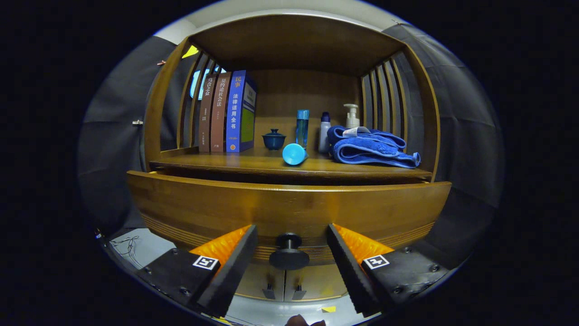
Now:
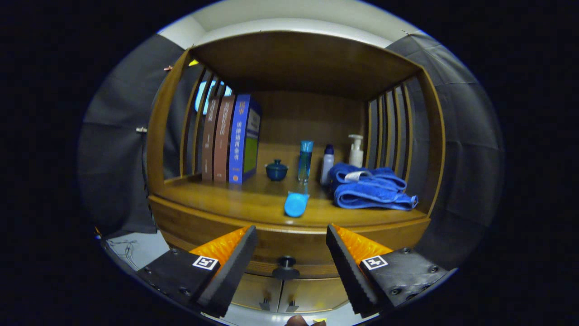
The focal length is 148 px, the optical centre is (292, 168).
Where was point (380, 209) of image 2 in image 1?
[383, 165]
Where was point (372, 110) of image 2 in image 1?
[365, 84]
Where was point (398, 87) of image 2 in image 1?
[387, 61]
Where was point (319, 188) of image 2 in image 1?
[318, 154]
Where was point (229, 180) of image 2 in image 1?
[226, 149]
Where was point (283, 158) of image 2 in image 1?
[280, 128]
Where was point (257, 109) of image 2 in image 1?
[252, 85]
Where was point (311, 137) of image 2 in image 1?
[307, 108]
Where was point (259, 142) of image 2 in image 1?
[255, 116]
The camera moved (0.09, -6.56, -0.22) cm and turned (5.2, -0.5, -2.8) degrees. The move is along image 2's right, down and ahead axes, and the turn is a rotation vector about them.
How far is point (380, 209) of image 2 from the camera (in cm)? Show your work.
Match in image 1: (383, 165)
Lens distortion: too large to triangulate
Depth by eye ≈ 24.2 cm
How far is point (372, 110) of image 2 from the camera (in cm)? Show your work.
Match in image 1: (365, 84)
Lens distortion: too large to triangulate
Depth by eye ≈ 47.9 cm
